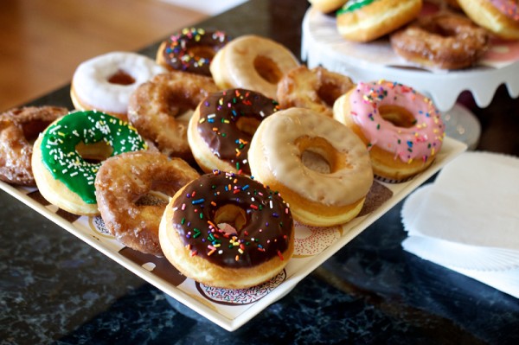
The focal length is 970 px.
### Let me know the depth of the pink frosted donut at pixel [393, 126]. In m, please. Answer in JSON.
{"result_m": 0.760}

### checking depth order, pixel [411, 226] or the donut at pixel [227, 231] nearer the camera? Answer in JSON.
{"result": "donut at pixel [227, 231]"}

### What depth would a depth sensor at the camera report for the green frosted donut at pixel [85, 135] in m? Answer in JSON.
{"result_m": 0.731}

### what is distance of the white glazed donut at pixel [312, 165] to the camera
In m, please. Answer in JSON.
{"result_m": 0.742}

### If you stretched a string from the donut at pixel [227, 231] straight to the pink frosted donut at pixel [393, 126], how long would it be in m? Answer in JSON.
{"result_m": 0.169}

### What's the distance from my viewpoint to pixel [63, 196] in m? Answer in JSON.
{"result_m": 0.686}

